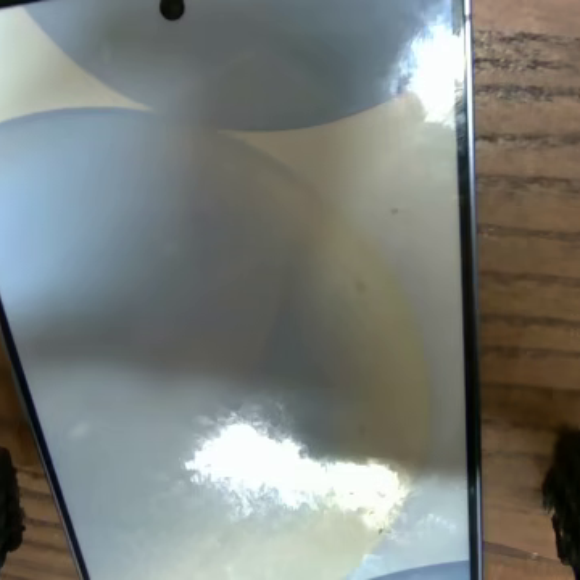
Tell me how far into the scene the phone at pixel (210, 147) sits, measured from the camera. approximately 73 mm
Say whether I should move up or down, in my camera's view, to point at the phone at pixel (210, 147). up
To get my fingers lined up with the phone at pixel (210, 147), which way and how far do I move sideways? 7 mm left
